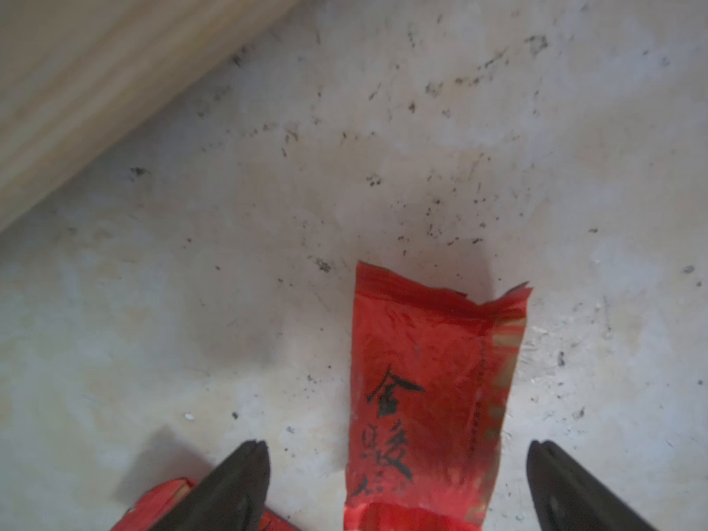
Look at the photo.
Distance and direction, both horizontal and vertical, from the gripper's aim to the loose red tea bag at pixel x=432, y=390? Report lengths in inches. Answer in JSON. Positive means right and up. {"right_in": 0.5, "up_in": 1.1}
